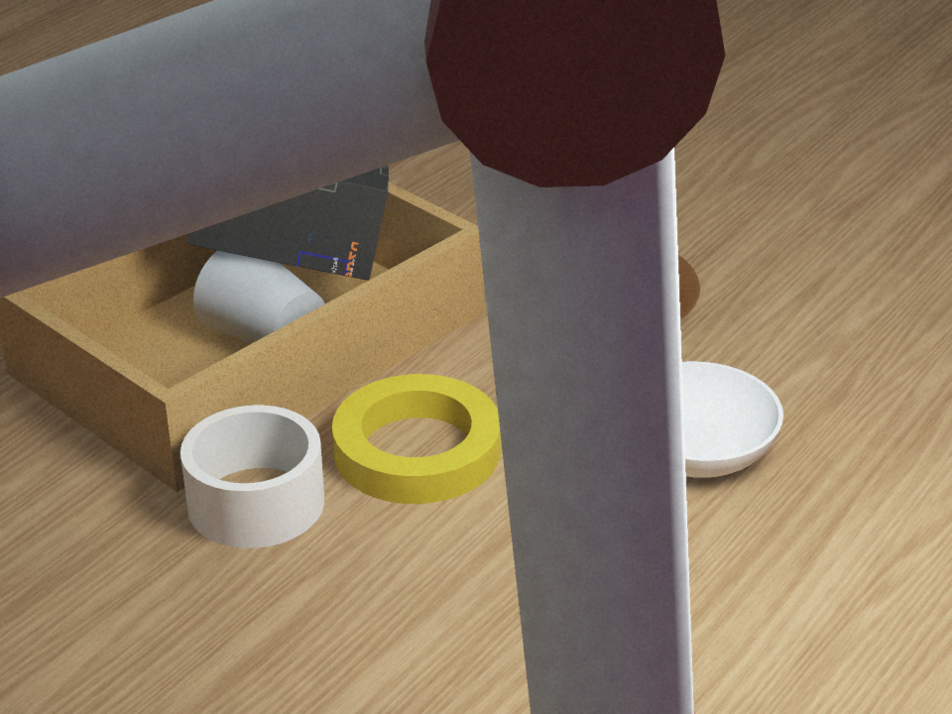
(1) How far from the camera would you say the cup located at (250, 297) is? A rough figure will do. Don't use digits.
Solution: four feet
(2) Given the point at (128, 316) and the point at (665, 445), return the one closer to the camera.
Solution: the point at (665, 445)
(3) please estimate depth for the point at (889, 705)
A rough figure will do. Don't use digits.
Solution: four feet
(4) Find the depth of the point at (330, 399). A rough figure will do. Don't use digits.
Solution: four feet
